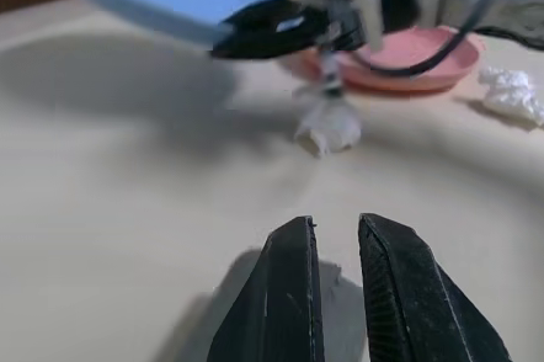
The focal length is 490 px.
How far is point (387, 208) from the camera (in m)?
0.302
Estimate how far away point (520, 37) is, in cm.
30.1
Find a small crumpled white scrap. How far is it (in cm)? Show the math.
Location: (518, 96)
Edges: (511, 118), (527, 74)
Size in pixels = √((527 - 511)² + (118 - 74)²) = 47 px
Actual size ≈ 4.3 cm
Depth = focal length × actual size / size in pixels = 490 × 4.3 / 47 = 44.8 cm
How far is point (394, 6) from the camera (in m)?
0.294
